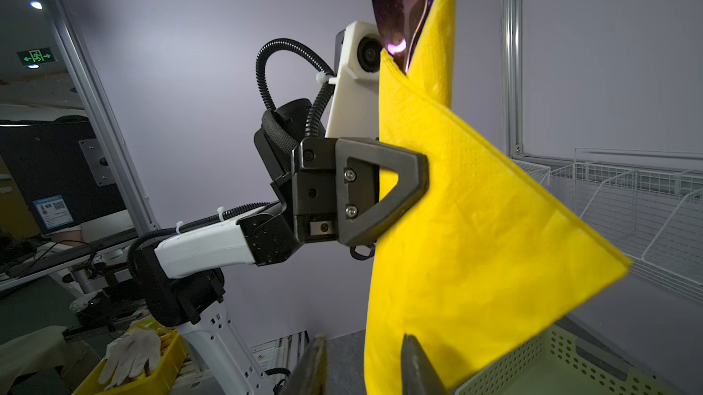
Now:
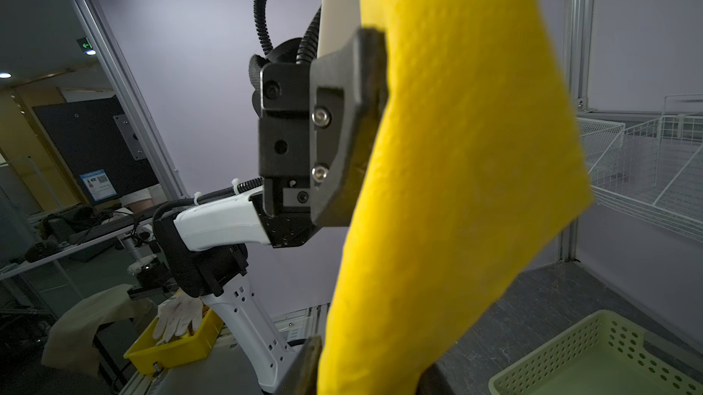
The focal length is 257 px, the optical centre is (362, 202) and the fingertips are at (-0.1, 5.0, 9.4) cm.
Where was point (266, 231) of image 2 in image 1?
[252, 250]
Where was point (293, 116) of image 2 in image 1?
[320, 172]
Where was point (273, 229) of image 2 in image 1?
[258, 248]
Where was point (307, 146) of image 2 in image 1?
[333, 192]
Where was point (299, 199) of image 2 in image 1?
[322, 229]
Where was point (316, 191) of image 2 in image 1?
[349, 222]
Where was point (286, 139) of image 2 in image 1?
[316, 188]
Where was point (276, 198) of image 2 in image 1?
[306, 229]
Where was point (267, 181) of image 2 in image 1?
[298, 217]
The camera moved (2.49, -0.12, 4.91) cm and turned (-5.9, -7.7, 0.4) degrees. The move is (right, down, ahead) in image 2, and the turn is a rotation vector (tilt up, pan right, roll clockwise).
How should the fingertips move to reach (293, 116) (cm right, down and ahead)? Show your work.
In image 1: (320, 172)
Lens distortion: small
Without the rotation = (320, 172) rotated by (5.9, 7.7, -0.4) degrees = (354, 145)
Disparity in x = 354 - 293 = 61 px
Pixels from centre = 354 - 362 = -8 px
Depth = (focal length * move right - pixels from centre * move ahead) / disparity = (257 * 2.49 - (-8) * 4.91) / 61 = (639.93 - (-39.28)) / 61 = 679.21 / 61 = 11.1 cm
Right of the camera: about -3.0 cm
Down from the camera: about -3.5 cm
From the fingertips = (right, down, depth) - fingertips = (-3.0, -3.5, 11.1) - (-0.1, 5.0, 9.4) = (-2.9, -8.5, 1.7) cm
Is that point where the fingertips would close? no
